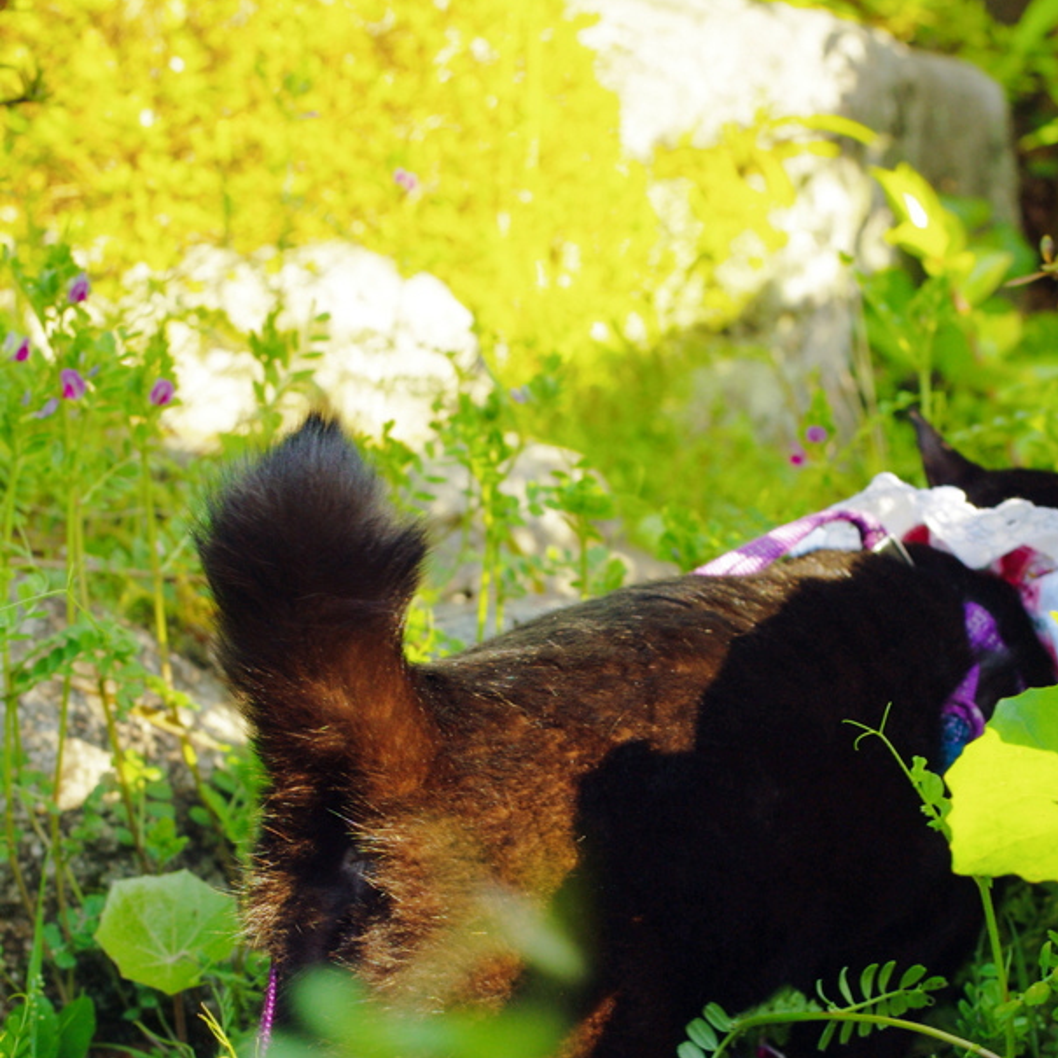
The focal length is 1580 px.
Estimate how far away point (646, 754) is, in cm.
53.9
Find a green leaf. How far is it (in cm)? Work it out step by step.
Location: (167, 927)
Endpoints: (95, 932), (235, 925)
Span in the image = sqrt((235 - 95)^2 + (932 - 925)^2) = 140 px
Actual span ≈ 5.6 cm
Depth = focal length * actual span / span in the image = 1580 * 5.6 / 140 = 63.2 cm
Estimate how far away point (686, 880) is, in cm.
53.8
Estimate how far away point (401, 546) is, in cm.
48.7
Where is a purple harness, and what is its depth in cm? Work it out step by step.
Location: (882, 539)
Endpoints: (773, 529), (1022, 689)
Span in the image = sqrt((1022 - 773)^2 + (689 - 529)^2) = 296 px
Actual span ≈ 12.5 cm
Depth = focal length * actual span / span in the image = 1580 * 12.5 / 296 = 66.7 cm
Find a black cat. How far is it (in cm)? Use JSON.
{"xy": [609, 807], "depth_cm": 52.8}
